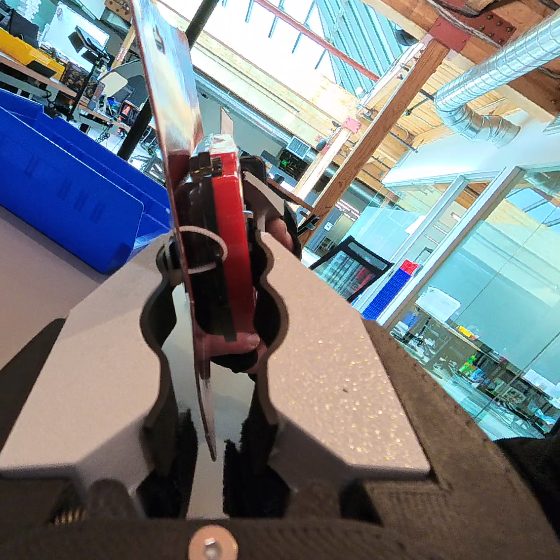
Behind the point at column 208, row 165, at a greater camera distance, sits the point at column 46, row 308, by 0.204 metres.
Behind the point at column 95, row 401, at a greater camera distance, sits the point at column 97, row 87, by 2.793 metres.
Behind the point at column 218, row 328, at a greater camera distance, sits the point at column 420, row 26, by 3.723 metres.
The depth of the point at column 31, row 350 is 0.076 metres.
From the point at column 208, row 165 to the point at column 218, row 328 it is 0.052 metres.
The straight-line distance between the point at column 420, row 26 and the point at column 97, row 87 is 2.924 metres.
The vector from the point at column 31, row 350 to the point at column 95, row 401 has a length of 0.021 metres.
